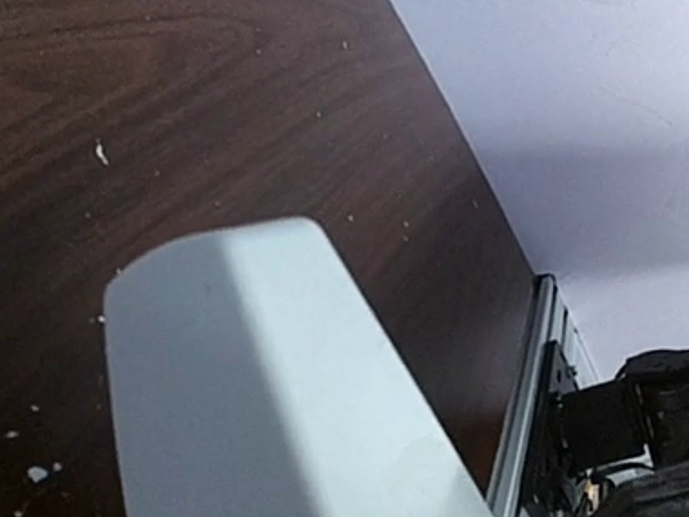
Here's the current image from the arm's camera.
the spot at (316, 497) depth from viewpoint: 7.9 cm.
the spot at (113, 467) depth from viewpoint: 14.8 cm.
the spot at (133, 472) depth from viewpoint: 9.6 cm.
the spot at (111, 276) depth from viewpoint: 17.3 cm.
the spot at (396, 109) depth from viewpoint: 41.6 cm.
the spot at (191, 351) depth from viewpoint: 9.3 cm.
